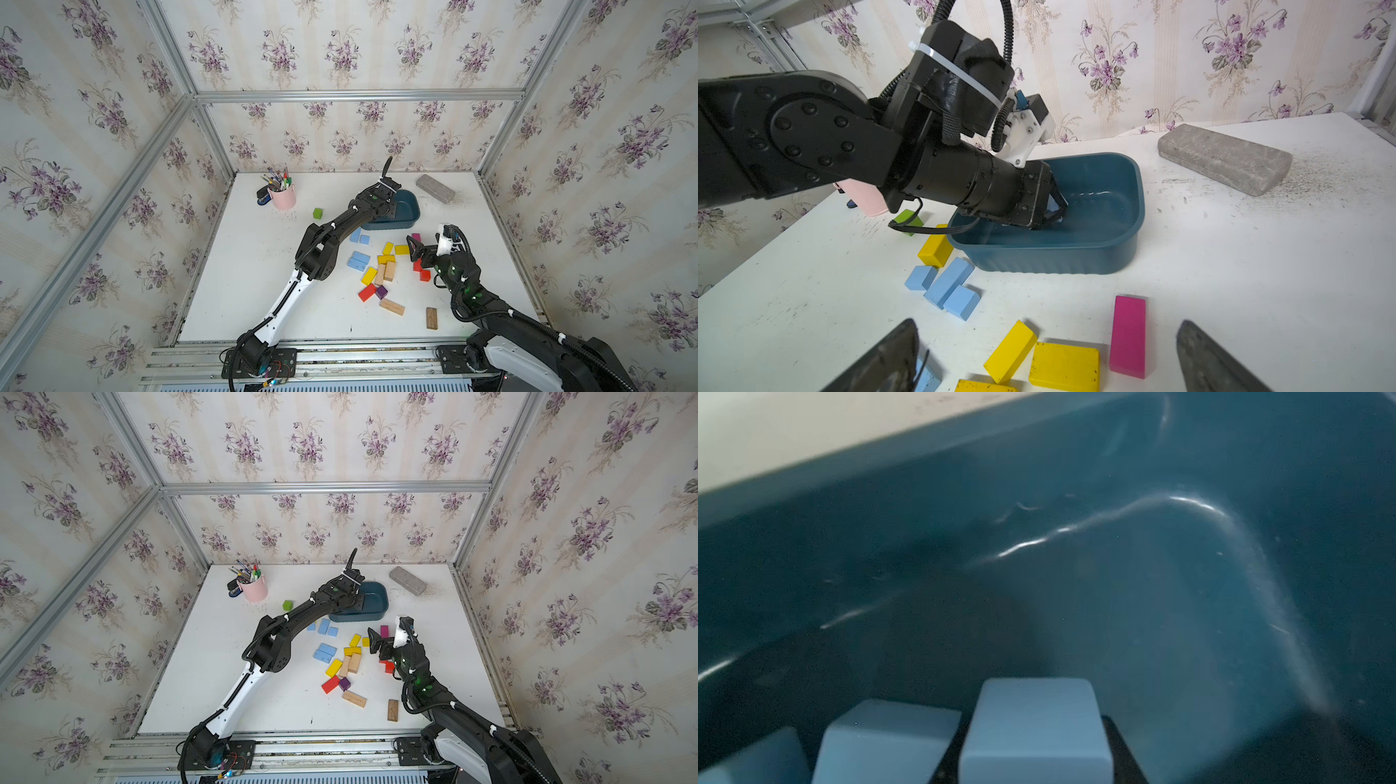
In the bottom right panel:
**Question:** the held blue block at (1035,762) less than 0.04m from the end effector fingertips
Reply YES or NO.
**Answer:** YES

